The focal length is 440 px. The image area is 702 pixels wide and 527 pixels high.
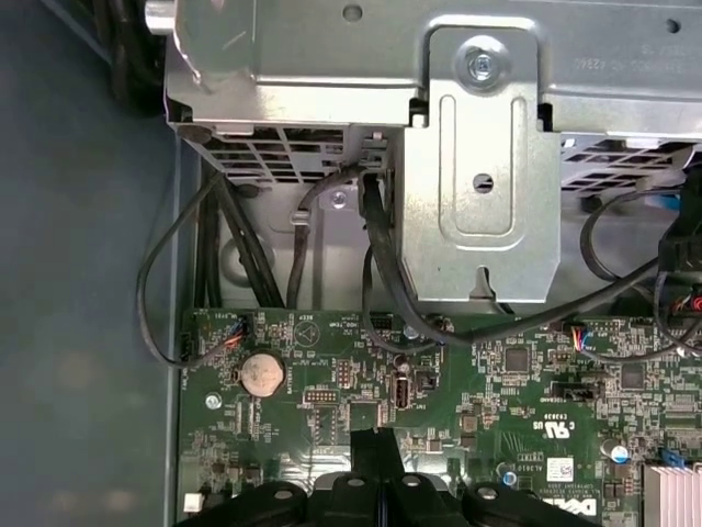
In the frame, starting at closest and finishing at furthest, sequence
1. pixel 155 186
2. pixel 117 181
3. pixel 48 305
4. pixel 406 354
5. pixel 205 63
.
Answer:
pixel 205 63 → pixel 48 305 → pixel 117 181 → pixel 155 186 → pixel 406 354

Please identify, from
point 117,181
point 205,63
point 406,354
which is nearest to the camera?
point 205,63

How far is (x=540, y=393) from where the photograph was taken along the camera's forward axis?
0.693 feet

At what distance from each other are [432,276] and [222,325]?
119 mm

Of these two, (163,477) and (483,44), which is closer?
(483,44)

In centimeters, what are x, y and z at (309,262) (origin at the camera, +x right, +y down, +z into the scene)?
(-2.0, -0.3, 22.5)

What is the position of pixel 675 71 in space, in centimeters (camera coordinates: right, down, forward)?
(10.1, -6.1, 13.3)

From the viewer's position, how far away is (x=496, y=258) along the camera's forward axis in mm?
130

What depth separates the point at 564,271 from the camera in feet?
0.744

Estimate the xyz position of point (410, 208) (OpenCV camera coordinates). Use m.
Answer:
(0.019, -0.018, 0.131)

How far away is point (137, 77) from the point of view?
138mm

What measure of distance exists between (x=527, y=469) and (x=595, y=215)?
126mm

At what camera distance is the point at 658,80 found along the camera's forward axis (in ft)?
0.437

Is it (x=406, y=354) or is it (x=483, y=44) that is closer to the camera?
(x=483, y=44)

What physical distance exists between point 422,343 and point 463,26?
0.444 feet

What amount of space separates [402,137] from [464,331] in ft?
0.366

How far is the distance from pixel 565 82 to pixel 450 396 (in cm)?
14.3

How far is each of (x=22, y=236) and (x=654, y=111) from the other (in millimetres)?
185

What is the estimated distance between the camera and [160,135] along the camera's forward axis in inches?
7.31

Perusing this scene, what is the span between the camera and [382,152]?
0.158m

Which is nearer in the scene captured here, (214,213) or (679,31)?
(679,31)

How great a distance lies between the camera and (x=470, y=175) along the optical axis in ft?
0.429

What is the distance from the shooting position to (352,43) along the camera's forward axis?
0.432 ft
